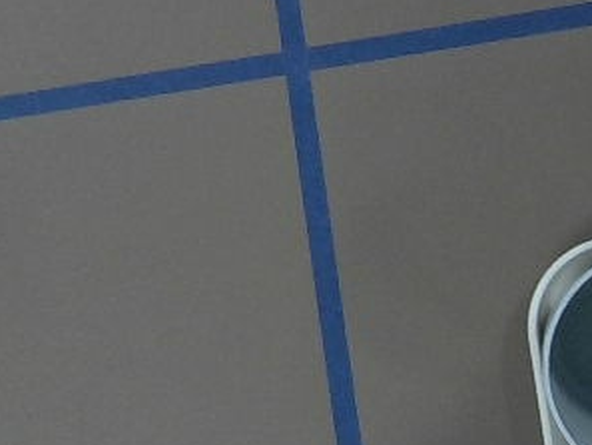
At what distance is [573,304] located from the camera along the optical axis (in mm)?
342

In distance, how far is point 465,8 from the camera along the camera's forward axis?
355 mm

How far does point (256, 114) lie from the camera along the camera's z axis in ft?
1.195

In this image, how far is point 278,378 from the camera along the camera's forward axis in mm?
362

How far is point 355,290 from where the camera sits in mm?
358

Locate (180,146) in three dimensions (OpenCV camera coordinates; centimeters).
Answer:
(-4.4, -3.0, 36.8)

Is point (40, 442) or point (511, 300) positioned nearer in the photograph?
point (511, 300)

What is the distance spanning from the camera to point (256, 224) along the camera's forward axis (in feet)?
1.193

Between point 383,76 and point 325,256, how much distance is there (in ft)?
0.240

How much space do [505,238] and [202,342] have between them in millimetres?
123

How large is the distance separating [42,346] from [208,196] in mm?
86

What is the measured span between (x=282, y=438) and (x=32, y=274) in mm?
115

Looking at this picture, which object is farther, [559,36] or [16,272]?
[16,272]

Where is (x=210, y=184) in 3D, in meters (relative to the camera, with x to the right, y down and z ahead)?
(-0.033, -0.015, 0.366)

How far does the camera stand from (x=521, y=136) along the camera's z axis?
351mm

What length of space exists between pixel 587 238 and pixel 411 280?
6.9 centimetres

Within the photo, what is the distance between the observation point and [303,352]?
0.361 metres

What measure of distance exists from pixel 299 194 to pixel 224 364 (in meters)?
0.071

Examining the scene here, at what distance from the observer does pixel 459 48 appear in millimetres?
355

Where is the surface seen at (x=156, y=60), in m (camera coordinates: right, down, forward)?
(-0.054, -0.063, 0.369)
